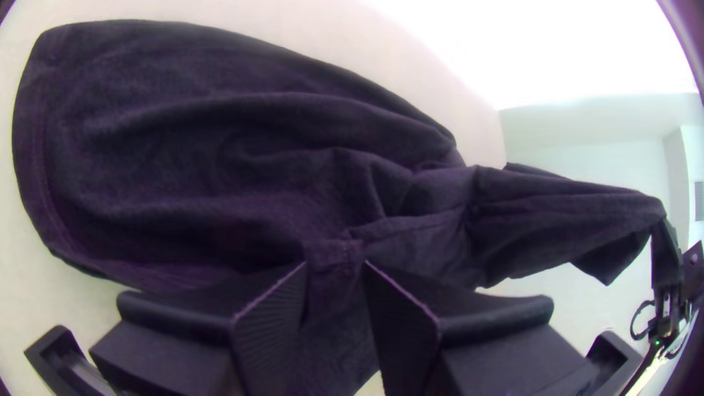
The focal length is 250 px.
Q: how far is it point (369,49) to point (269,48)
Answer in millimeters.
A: 120 millimeters
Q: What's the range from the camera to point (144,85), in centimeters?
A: 10.4 centimeters
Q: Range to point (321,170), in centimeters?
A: 17.0 centimeters
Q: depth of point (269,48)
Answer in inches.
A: 6.1 inches
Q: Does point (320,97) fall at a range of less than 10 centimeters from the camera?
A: no
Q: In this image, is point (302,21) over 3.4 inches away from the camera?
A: yes
